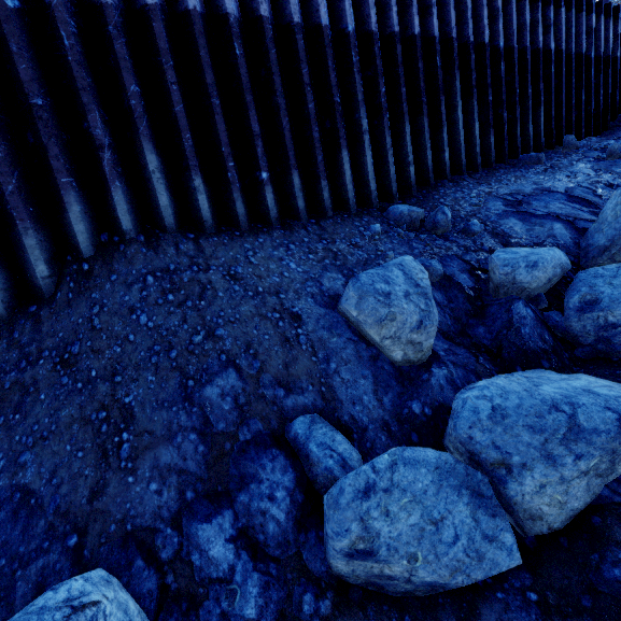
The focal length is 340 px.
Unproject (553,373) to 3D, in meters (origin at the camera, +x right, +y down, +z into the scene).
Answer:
(2.01, 0.53, 2.88)

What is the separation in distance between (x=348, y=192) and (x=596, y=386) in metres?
4.40

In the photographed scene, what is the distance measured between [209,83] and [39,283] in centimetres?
327

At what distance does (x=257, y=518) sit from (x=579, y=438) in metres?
2.39

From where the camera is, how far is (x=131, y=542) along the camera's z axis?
2541 millimetres

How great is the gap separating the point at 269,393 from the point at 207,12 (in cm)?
498

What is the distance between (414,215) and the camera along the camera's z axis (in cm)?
556

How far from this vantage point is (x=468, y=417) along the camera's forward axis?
2595 mm

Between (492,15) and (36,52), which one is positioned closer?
(36,52)

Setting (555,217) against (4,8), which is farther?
(555,217)

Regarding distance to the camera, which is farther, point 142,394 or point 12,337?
point 12,337

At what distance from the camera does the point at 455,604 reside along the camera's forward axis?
2.28 meters

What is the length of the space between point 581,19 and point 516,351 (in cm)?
1023

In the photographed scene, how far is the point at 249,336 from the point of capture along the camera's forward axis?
3.70 meters

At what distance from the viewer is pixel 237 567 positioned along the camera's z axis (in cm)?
247

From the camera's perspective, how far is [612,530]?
7.62 ft

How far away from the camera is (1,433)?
3.03 metres

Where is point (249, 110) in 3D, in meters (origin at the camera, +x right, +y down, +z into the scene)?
(-0.86, -2.79, 4.87)

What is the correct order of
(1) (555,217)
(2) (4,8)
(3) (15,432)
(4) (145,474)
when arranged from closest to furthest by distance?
(4) (145,474), (3) (15,432), (2) (4,8), (1) (555,217)

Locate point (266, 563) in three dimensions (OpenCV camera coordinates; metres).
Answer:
(-0.33, 1.88, 2.49)

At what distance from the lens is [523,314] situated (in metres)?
3.89

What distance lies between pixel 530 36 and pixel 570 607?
1058 cm

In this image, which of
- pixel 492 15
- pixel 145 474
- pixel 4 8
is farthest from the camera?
pixel 492 15
